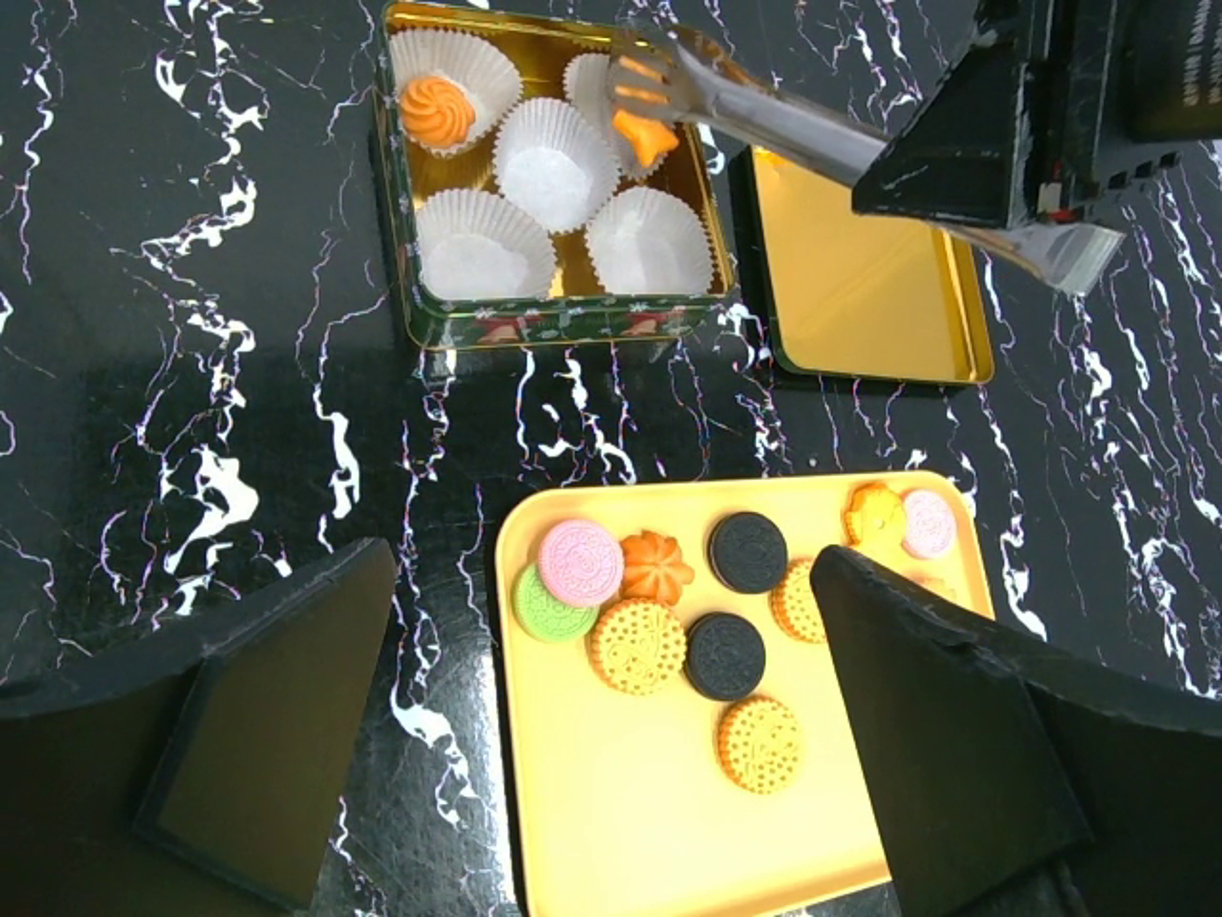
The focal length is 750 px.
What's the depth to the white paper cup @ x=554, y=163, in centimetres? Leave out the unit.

41.3

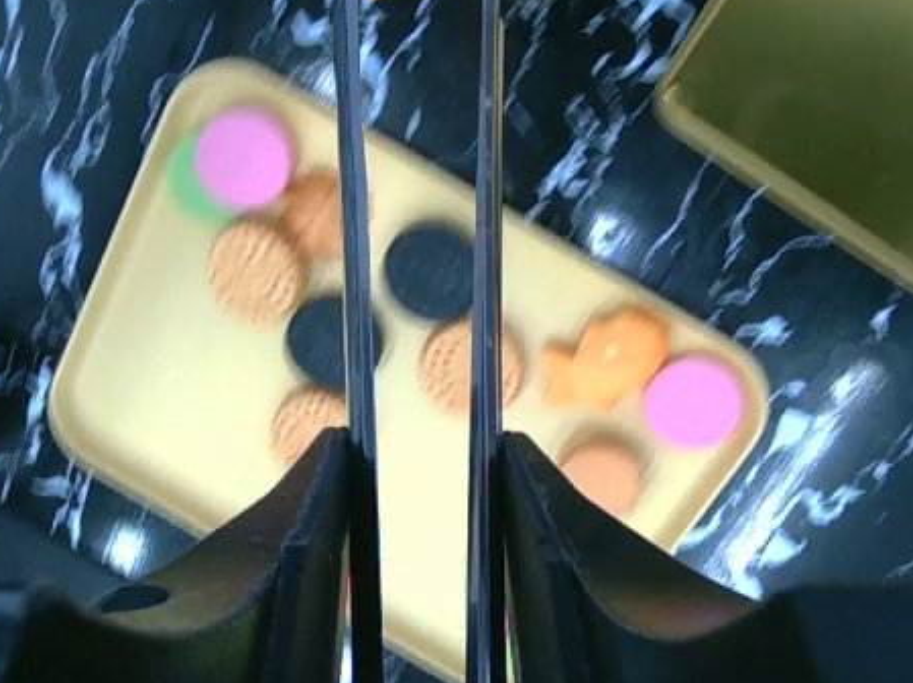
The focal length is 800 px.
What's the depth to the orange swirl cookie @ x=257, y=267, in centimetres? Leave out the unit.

36.9

